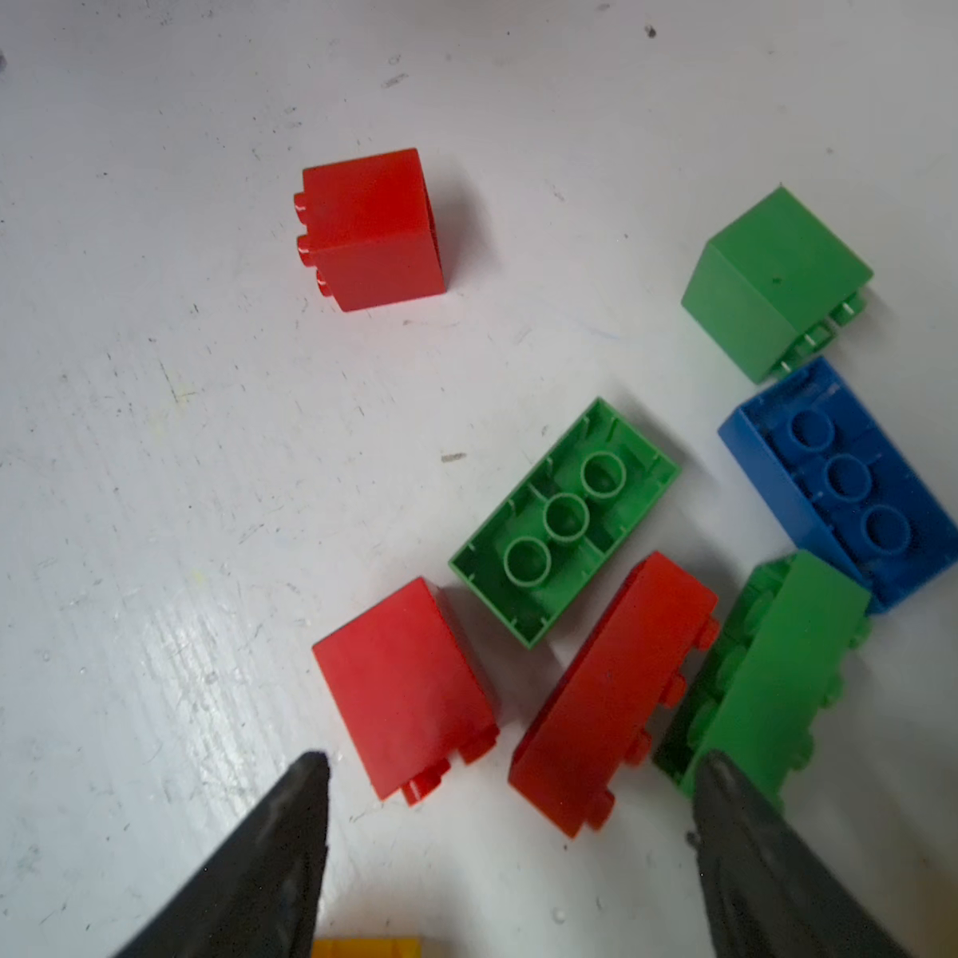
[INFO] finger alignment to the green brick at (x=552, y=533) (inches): 0.4 right, 0.2 up
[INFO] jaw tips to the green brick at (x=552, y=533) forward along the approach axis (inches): 2.6
